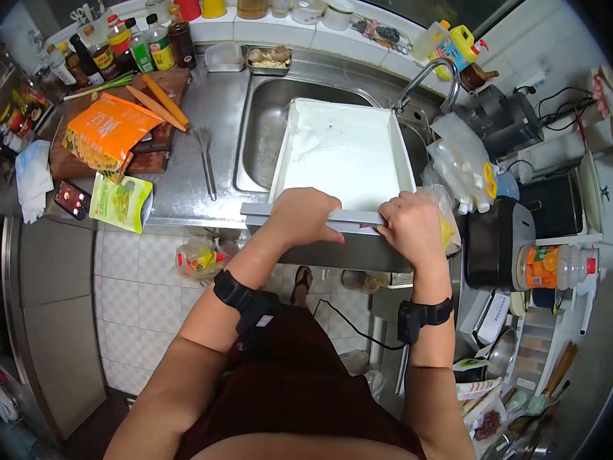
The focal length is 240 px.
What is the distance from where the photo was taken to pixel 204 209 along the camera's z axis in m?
0.521

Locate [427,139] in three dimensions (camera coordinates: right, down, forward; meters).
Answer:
(0.435, -0.321, 0.721)

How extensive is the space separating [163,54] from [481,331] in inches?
50.27

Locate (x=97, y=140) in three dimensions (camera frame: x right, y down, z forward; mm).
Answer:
(-526, -235, 388)

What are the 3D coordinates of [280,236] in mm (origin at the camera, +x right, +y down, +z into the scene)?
(-33, 8, 301)

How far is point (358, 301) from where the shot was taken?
1.429 metres

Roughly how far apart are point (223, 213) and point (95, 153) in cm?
39.3

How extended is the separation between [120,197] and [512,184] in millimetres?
1283

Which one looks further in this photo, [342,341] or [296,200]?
[342,341]

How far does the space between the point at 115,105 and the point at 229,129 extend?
1.184 feet

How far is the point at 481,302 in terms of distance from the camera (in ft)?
2.081

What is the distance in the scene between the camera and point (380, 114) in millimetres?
652

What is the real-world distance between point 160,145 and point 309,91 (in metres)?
0.540

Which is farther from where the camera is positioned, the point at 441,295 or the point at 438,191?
the point at 438,191

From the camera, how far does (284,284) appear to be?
1331 mm

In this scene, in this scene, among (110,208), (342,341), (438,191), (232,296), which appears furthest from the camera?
(342,341)

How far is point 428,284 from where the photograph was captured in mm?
295

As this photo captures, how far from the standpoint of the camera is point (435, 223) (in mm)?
302

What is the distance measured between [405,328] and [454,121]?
2.297 ft

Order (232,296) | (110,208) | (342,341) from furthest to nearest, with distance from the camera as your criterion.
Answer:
(342,341) → (110,208) → (232,296)

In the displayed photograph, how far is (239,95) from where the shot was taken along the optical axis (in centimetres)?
59.8

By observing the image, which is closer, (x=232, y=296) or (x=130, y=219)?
(x=232, y=296)

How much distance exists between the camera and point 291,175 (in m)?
0.572
